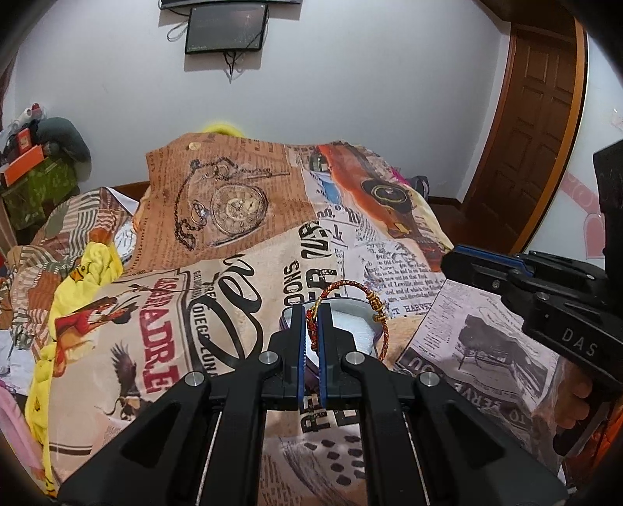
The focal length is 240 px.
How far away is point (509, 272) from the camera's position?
0.092 metres

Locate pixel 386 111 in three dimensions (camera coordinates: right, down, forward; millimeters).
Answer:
(486, -909, 1316)

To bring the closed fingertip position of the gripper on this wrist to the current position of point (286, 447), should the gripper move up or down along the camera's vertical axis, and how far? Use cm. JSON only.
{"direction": "down", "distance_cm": 12.2}

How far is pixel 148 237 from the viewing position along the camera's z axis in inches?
17.24

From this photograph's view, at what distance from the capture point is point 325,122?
1297mm

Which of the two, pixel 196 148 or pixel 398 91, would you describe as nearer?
pixel 196 148

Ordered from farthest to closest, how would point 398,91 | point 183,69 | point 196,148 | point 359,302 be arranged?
point 398,91 → point 183,69 → point 196,148 → point 359,302

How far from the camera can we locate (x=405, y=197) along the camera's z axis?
2.177 ft

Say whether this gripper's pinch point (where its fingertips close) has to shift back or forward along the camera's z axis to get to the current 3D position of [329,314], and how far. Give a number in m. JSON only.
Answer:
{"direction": "back", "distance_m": 0.020}

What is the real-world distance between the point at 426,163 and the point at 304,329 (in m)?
1.962

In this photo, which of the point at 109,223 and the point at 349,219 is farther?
the point at 109,223

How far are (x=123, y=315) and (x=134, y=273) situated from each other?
229mm

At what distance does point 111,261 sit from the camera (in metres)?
0.379

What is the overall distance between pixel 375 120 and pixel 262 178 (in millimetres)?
1178

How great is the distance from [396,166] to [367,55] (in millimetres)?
848

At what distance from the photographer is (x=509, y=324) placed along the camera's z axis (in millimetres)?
254

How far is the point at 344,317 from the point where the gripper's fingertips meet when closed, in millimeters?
111

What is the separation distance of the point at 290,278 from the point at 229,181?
342 millimetres

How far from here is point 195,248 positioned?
435 millimetres

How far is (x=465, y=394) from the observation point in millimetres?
173

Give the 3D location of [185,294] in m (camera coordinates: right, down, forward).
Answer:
(-0.150, 0.052, 0.253)

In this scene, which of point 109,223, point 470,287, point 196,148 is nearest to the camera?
point 470,287

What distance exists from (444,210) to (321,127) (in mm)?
1328

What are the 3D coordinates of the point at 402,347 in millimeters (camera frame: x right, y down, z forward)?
(97, 105, 231)

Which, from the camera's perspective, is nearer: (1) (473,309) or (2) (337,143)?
(1) (473,309)

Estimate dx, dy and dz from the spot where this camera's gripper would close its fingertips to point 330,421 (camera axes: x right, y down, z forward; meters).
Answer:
(0.015, 0.104, 0.027)

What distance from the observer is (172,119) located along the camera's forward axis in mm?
1010
